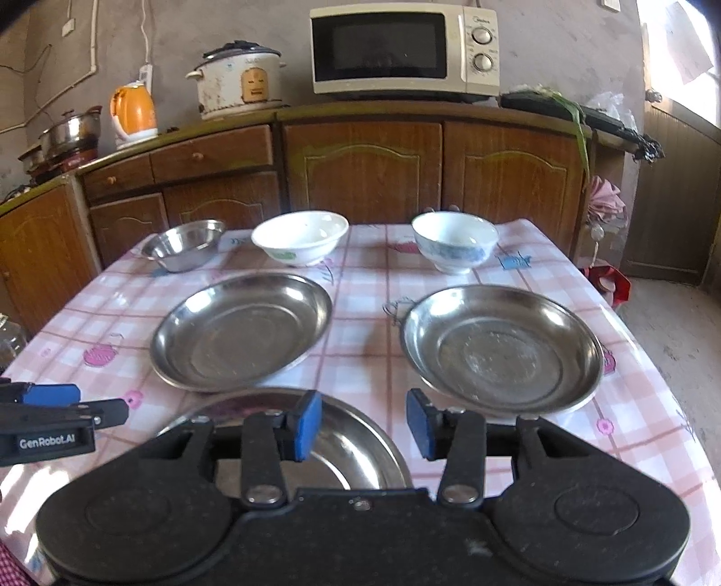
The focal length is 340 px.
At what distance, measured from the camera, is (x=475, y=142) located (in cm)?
66.9

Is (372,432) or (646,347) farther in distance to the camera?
(646,347)

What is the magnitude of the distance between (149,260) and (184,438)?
2.146 ft

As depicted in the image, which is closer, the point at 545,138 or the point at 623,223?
the point at 545,138

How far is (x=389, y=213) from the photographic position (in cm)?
79.6

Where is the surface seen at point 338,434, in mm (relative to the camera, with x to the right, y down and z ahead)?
(-18, 90, 246)

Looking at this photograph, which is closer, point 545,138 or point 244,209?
point 545,138

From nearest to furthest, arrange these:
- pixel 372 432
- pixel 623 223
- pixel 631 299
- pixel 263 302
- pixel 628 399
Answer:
pixel 372 432, pixel 628 399, pixel 263 302, pixel 623 223, pixel 631 299

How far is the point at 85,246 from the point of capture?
898 mm

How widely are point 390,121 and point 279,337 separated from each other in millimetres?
574

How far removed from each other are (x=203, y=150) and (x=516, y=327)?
2.661 ft

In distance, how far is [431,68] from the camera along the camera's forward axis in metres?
0.640

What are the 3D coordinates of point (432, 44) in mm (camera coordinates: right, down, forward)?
(171, -660, 601)

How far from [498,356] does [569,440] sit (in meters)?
0.275

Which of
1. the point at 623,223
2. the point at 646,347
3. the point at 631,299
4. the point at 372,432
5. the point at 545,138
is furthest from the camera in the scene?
the point at 631,299

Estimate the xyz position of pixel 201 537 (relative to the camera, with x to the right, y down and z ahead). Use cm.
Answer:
(-2.6, 3.6, 4.2)

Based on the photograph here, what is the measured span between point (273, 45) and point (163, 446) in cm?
139.7

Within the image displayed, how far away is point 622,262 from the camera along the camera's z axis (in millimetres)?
1316

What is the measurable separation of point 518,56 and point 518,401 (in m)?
1.275

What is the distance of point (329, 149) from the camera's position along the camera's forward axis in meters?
0.722

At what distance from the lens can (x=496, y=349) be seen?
1.112 feet

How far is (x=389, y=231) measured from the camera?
622 millimetres

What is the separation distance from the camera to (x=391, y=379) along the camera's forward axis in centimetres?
31.4
